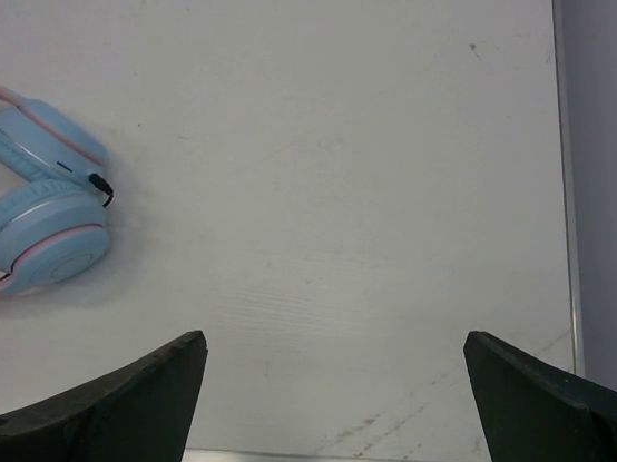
> The blue earcup cushion @ <26, 197> on the left side of the tool? (Y/N)
Y
> How far must the jaws travel forward to reach the level of the blue earcup cushion @ <26, 197> in centimeters?
14.9 centimetres
